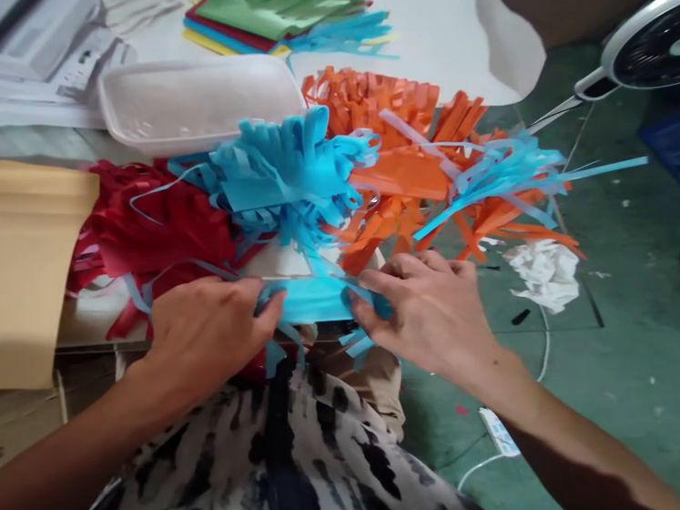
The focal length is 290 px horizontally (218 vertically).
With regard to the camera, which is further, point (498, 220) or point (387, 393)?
point (387, 393)

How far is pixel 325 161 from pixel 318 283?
0.534ft

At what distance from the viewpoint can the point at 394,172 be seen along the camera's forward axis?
33.0cm

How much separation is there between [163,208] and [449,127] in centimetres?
37.3

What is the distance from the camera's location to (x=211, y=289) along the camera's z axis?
19.5 centimetres

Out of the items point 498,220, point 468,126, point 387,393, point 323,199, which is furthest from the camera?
point 387,393

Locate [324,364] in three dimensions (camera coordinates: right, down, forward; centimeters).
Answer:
(-2.7, 25.2, 49.7)

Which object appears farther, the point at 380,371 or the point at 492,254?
the point at 380,371

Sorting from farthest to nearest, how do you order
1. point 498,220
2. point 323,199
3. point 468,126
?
1. point 468,126
2. point 498,220
3. point 323,199

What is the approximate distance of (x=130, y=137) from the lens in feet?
0.806

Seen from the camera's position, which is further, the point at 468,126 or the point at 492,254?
the point at 468,126

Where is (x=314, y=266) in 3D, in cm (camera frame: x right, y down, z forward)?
(-2.7, 1.5, 30.0)

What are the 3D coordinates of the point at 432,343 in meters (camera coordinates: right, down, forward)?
(0.067, 0.088, 0.233)

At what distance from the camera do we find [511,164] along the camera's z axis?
1.108 feet

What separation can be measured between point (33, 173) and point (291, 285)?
0.900ft

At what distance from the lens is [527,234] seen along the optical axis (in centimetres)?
37.8

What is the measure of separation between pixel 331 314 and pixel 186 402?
0.162m

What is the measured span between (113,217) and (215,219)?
0.291ft

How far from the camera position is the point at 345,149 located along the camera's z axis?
1.004 feet

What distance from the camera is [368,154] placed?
286mm

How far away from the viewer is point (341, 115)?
0.349 meters

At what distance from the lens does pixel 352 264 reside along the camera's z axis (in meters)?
0.312

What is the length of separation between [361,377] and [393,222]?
0.342 meters
